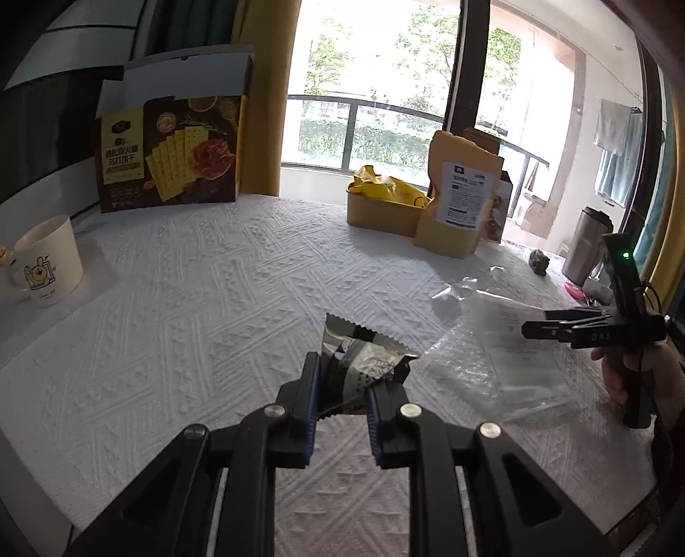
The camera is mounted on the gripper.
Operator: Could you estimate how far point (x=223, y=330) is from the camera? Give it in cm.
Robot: Roughly 21 cm from the viewpoint.
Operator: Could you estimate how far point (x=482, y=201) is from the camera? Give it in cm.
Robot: Roughly 35 cm from the viewpoint.
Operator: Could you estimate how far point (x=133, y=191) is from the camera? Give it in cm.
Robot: Roughly 38 cm from the viewpoint.
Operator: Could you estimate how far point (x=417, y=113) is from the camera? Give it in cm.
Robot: Roughly 163 cm from the viewpoint.
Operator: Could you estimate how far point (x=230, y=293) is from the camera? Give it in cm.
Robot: Roughly 25 cm from the viewpoint.
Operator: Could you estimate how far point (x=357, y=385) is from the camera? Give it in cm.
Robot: Roughly 10 cm from the viewpoint.
